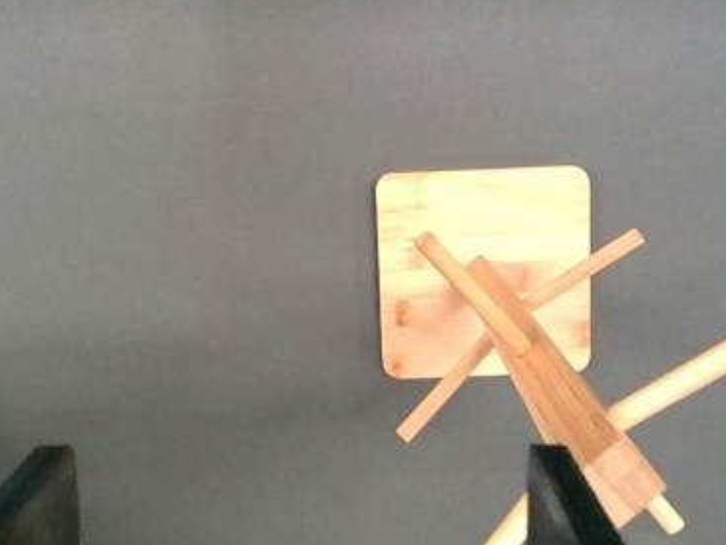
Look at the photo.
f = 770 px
Q: Compute the depth of pixel 538,512 in camera coordinates. Report lengths in millimetres. No need to be exact. Just the number.
A: 145
Q: For this image, determine the depth of pixel 464,452. Report lengths in millimetres. No need to be exact. Just the number.
A: 635
Q: What distance is pixel 506,205 from the camera at, in millimetres? No need to be exact. Just the number.
A: 584
Q: Give me the range from the camera to pixel 653,327. Report lengths in millimetres. No need to be exact. Just the number.
A: 616
Q: what is distance of pixel 450,424 to the camera
Report lengths in millimetres. No need to be exact. Just the number.
A: 631
Q: Quick sanity check: pixel 681,305 more than 1100 millimeters out from the camera?
A: no
Q: Tell me the distance between pixel 538,512 and pixel 464,452. Report lengths in millimetres. No need to be exact. Just the number.
A: 503
Q: i need the depth for pixel 112,319
Report lengths in millimetres. No need to be exact. Just the number.
A: 612
